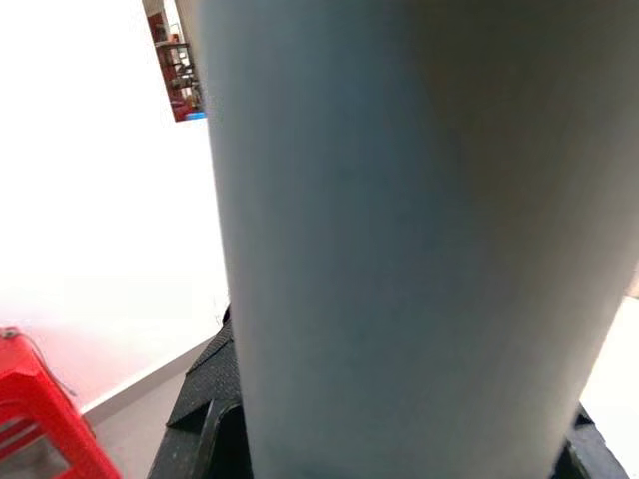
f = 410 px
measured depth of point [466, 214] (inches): 1.6
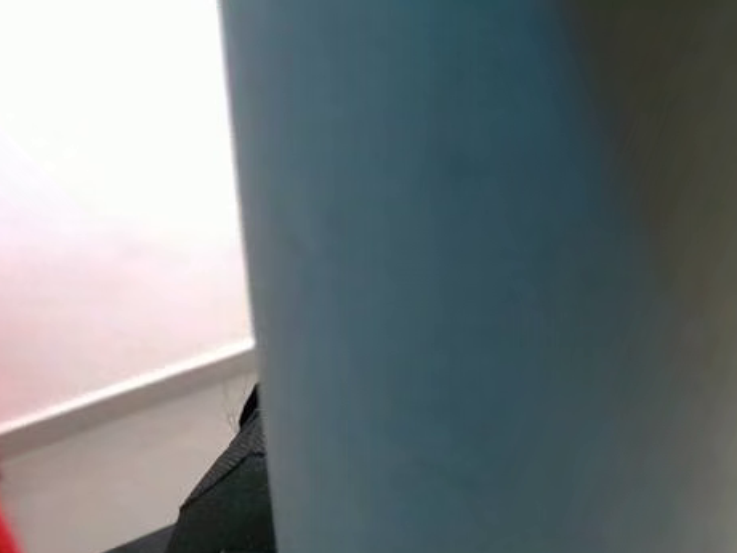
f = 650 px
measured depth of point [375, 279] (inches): 1.7
